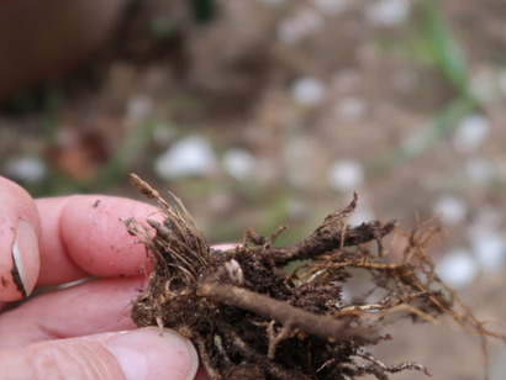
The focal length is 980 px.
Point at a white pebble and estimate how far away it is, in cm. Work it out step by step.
Location: (186, 158)
Edge pixels: (156, 168), (214, 152)
Span in pixels = √((214 − 156)² + (168 − 152)²) = 60 px
True span ≈ 3.0 cm
Distance from the camera = focal length × true span / span in pixels = 980 × 3.0 / 60 = 49.0 cm
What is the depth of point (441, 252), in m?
0.464
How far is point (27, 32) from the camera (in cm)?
48.4
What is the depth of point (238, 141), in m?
0.501
